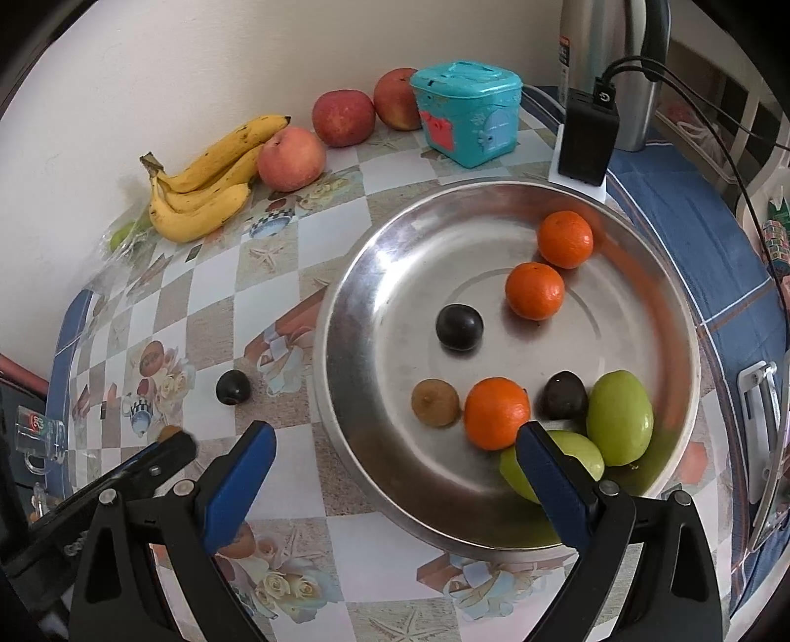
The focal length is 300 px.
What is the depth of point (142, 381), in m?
0.242
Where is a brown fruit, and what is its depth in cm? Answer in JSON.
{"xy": [436, 403], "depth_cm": 15.2}
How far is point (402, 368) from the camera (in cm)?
18.6
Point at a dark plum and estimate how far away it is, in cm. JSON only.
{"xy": [459, 327], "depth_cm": 16.4}
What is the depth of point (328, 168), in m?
0.289
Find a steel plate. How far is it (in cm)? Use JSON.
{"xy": [375, 277], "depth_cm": 19.7}
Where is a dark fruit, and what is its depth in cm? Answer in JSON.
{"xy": [566, 395], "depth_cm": 13.8}
